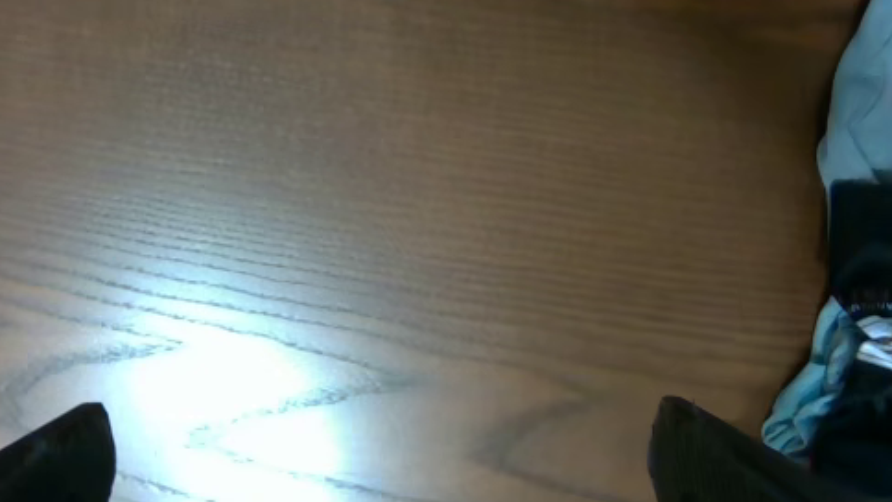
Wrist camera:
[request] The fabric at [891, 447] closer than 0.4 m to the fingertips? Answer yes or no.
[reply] Yes.
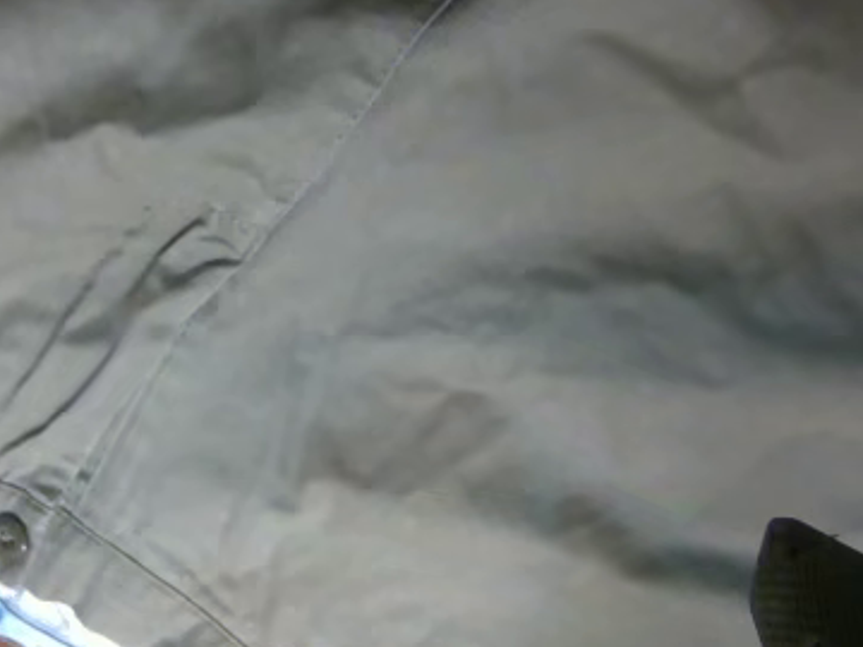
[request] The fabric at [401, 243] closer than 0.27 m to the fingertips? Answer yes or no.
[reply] Yes.
